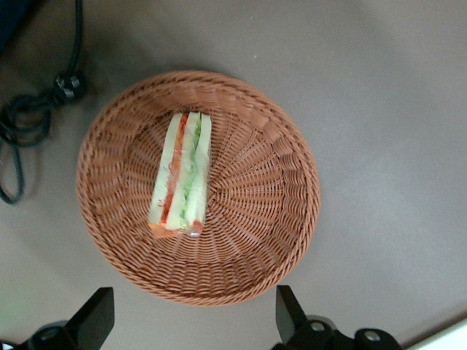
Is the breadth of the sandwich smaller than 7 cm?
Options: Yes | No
Yes

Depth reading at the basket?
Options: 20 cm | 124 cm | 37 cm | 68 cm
37 cm

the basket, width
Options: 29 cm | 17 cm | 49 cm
29 cm

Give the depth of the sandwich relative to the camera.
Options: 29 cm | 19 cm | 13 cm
29 cm

